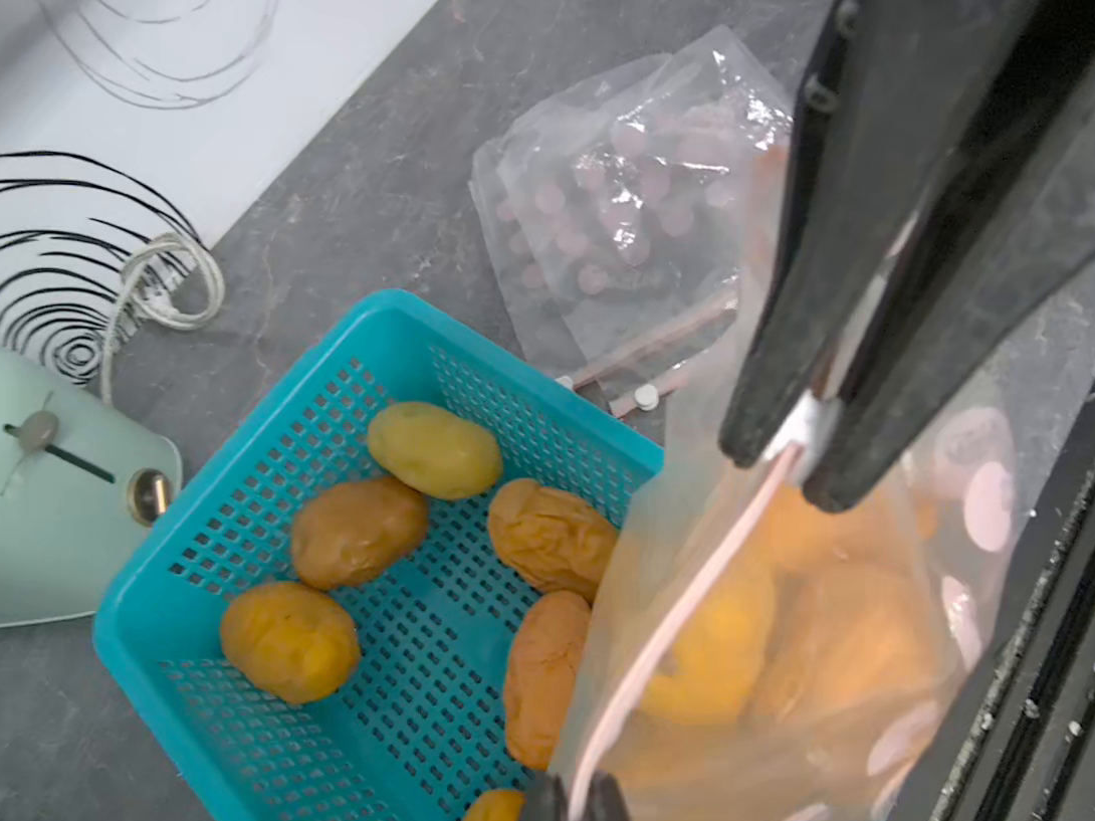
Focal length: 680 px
grip width for the yellow-orange potato at pixel [365, 524]	3.3in
the yellow-orange potato at pixel [365, 524] distance from lens	16.8in
estimated 3D distance, the yellow-orange potato at pixel [365, 524] to the teal basket at pixel [338, 787]	5.6in
